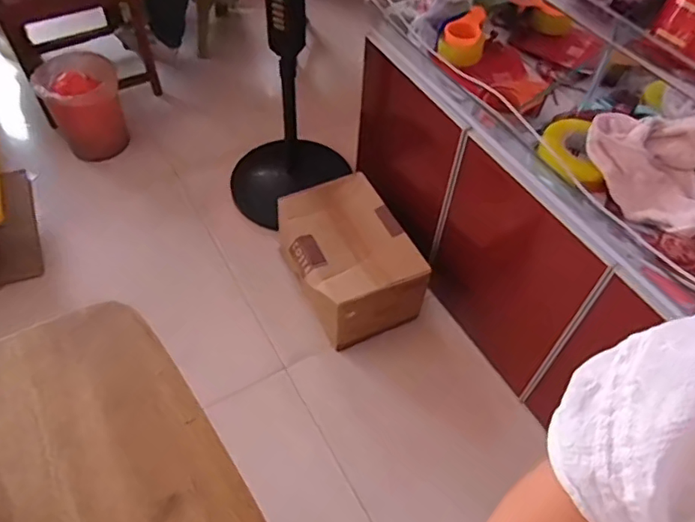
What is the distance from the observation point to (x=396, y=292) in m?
1.387

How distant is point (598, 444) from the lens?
26.6cm

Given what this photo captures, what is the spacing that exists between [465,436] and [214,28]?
203.4 centimetres

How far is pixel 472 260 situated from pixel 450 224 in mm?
116

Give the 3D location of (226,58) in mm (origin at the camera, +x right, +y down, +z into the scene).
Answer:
(-469, -780, 2160)

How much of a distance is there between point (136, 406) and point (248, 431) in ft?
2.526

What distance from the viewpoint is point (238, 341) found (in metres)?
1.483

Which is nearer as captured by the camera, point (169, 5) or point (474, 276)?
point (474, 276)

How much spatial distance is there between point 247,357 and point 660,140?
1052 millimetres

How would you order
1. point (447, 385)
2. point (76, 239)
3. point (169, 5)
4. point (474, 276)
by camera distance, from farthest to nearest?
point (169, 5), point (76, 239), point (474, 276), point (447, 385)

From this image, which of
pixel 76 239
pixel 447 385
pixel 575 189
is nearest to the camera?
pixel 575 189

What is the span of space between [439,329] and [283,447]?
1.634 feet

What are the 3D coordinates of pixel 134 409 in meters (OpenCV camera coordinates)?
(-0.227, 0.158, 0.598)

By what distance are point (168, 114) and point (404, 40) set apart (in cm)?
107.6

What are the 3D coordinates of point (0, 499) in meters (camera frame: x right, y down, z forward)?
(-0.331, 0.227, 0.537)

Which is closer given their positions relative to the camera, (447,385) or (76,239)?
(447,385)

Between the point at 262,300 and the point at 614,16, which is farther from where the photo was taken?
the point at 262,300

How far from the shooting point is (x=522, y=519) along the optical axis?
0.338 meters

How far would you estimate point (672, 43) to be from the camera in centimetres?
104.0

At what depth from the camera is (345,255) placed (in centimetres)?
141.2

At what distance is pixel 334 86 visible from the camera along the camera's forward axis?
2.017 m

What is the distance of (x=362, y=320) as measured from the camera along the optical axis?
136.8 centimetres

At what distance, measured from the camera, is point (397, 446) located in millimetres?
1285
